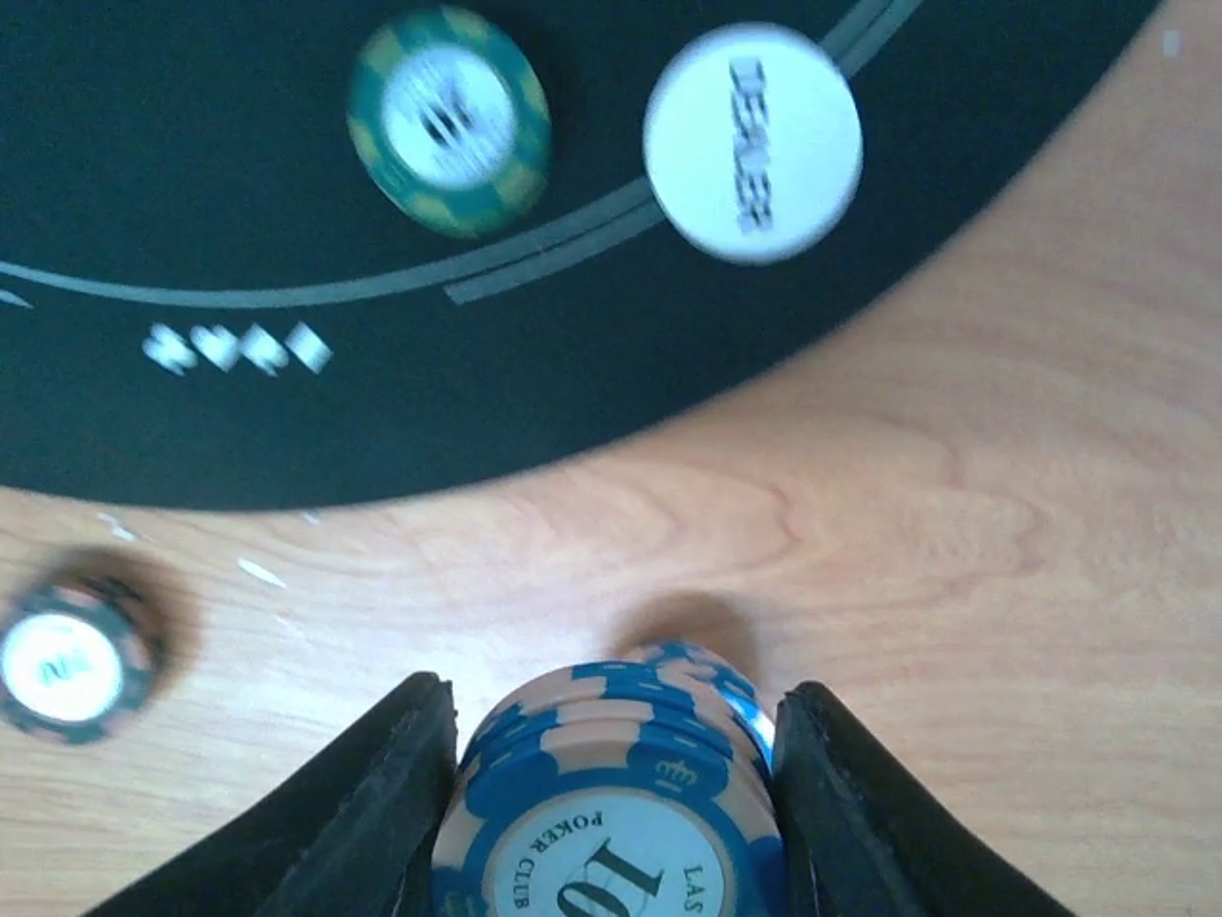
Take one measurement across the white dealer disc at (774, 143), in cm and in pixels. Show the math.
Physical size ≈ 4.7 cm
Endpoints: (644, 143), (862, 143)
Size in pixels = 862 − 644 = 218 px
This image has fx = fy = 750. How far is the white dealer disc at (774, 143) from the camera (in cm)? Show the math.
Depth = focal length × physical size / size in pixels = 750 × 4.7 / 218 = 16.2 cm
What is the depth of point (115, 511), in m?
0.182
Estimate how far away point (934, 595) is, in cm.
18.4
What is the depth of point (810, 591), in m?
0.184
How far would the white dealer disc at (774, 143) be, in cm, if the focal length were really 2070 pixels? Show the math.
Depth = focal length × physical size / size in pixels = 2070 × 4.7 / 218 = 44.6 cm
